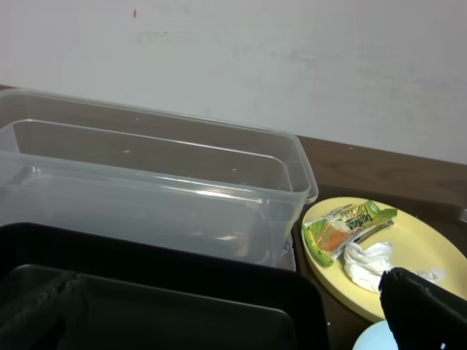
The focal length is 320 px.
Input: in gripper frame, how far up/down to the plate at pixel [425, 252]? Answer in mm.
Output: Shift 172 millimetres down.
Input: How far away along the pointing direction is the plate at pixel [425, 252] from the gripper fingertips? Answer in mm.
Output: Still 223 millimetres.
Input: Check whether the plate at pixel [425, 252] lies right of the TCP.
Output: yes
